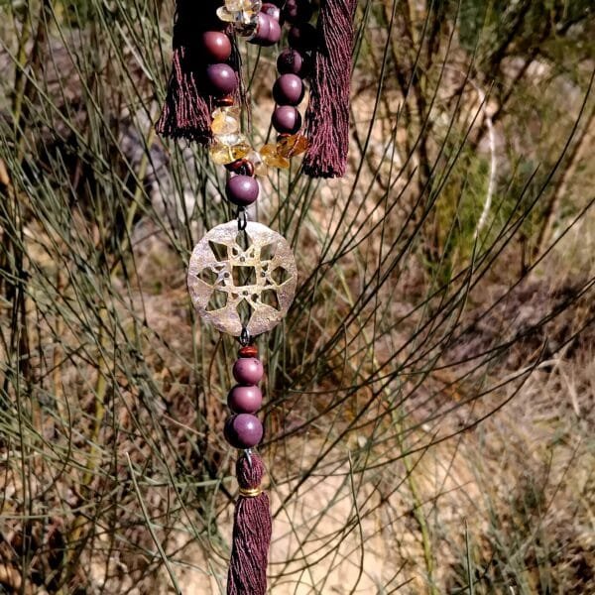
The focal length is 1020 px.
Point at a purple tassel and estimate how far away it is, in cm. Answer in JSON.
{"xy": [250, 531], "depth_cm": 36.0}
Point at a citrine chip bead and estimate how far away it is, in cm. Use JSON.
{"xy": [229, 149], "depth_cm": 35.1}
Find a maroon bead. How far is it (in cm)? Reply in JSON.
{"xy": [243, 430], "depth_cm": 36.0}
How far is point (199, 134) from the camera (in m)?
0.34
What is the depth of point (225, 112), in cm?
34.6
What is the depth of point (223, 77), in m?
0.34
